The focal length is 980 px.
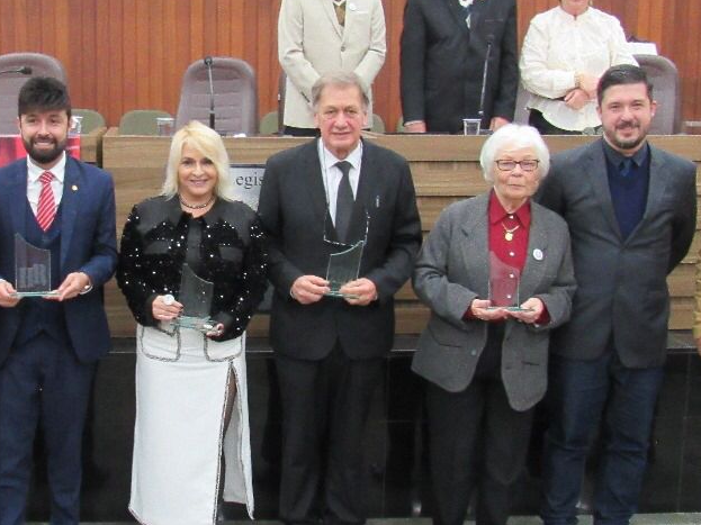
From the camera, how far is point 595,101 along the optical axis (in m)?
4.38

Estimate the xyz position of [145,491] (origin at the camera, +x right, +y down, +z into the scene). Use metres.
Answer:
(-0.65, 0.72, 3.04)

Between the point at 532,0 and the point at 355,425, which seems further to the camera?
the point at 532,0

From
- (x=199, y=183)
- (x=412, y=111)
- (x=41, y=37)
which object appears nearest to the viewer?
(x=199, y=183)

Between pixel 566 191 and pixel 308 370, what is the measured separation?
3.24 feet

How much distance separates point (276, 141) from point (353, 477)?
1.27 m

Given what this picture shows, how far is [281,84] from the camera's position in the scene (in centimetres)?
477

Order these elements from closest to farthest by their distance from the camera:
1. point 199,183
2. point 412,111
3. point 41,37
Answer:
point 199,183 → point 412,111 → point 41,37

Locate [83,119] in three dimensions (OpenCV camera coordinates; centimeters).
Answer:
(-158, -85, 562)

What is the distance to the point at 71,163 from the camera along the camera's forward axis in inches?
113

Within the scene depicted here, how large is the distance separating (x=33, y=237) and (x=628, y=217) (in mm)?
1833

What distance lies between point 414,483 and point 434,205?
3.44 ft

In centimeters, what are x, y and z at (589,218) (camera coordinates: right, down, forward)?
(73, -14, 315)

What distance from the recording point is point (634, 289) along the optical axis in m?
3.15

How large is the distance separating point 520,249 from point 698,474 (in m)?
1.34

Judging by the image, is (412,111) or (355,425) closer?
(355,425)

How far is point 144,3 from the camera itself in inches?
284

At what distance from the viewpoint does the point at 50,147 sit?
275cm

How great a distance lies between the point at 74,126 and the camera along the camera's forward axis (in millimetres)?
3229

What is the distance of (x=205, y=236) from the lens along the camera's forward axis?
2.90 meters

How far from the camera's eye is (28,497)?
11.0 feet

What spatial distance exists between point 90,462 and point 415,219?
143 centimetres
